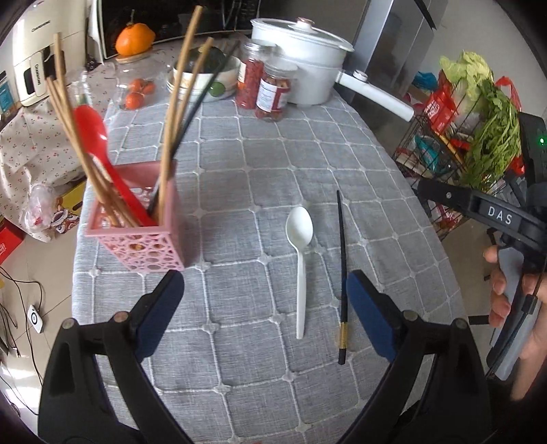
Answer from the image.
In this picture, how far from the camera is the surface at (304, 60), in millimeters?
It's roughly 316 mm from the lens.
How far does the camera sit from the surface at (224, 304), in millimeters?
That's 203 mm.
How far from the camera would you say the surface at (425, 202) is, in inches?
It's 17.4 in away.
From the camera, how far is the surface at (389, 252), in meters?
I'd say 0.266 m.
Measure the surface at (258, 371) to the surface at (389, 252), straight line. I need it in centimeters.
The distance is about 23.7 cm.
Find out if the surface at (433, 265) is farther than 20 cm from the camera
yes
